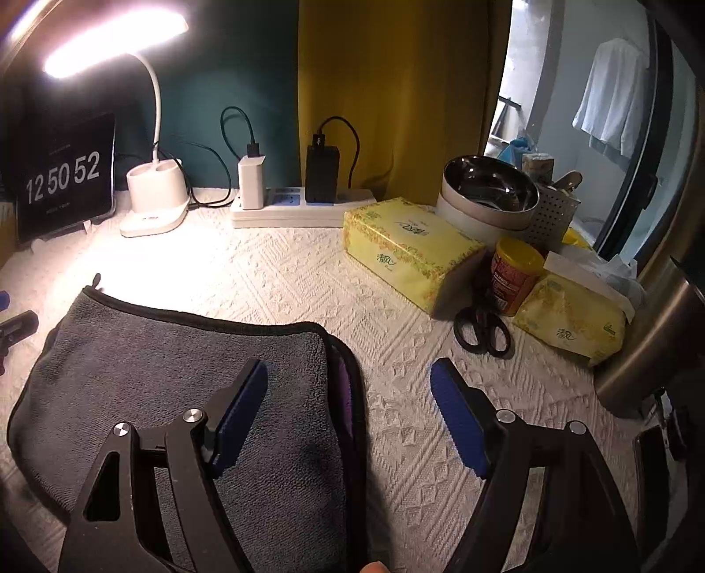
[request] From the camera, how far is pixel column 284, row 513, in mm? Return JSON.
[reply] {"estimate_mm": 101}
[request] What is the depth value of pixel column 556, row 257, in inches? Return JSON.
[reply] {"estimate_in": 8.4}
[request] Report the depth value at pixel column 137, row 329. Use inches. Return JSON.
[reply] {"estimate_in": 6.8}
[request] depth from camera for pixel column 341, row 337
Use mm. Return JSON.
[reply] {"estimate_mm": 213}
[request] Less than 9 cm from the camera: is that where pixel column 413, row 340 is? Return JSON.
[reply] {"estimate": false}
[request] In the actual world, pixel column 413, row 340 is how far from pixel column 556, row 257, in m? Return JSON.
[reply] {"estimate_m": 0.171}
